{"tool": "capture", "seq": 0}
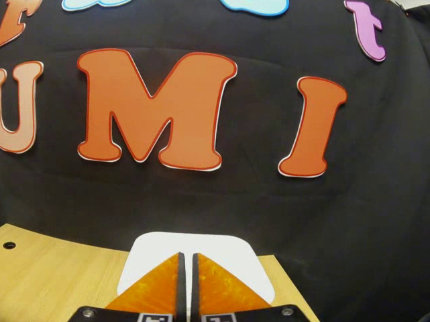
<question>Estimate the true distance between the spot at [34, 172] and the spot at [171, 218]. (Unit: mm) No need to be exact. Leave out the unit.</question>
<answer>432</answer>
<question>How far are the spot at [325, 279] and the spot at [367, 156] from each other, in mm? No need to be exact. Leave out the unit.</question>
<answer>505</answer>
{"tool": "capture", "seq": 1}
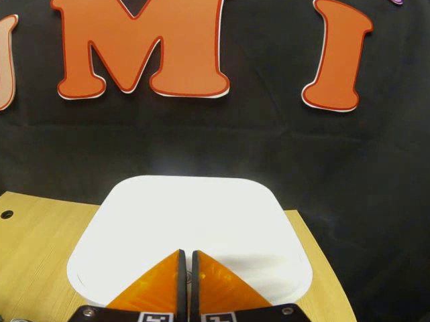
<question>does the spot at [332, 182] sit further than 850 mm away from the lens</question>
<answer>No</answer>
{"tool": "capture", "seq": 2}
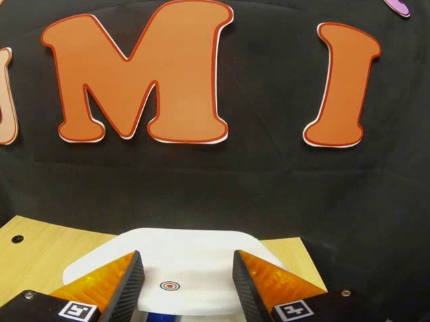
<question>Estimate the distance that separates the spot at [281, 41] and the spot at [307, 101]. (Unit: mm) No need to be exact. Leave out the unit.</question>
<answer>129</answer>
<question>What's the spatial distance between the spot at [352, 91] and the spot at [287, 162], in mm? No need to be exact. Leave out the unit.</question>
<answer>217</answer>
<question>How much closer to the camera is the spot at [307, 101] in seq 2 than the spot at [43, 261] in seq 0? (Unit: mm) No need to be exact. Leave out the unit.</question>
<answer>78</answer>
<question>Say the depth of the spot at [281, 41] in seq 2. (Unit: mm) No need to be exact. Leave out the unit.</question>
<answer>291</answer>
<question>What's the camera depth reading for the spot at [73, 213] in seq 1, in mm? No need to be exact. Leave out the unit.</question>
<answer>512</answer>
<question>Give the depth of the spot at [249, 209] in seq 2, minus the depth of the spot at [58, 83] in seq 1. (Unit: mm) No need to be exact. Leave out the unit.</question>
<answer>174</answer>
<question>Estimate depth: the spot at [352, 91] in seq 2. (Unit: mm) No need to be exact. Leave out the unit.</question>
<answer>334</answer>
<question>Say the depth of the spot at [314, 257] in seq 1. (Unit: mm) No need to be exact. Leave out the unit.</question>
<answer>466</answer>
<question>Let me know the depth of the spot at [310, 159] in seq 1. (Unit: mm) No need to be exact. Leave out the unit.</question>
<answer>489</answer>
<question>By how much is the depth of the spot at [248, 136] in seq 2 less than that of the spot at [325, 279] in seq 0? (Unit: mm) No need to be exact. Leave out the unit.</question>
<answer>203</answer>
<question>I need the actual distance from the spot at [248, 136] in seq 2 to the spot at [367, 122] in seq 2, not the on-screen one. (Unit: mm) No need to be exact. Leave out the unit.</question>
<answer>276</answer>
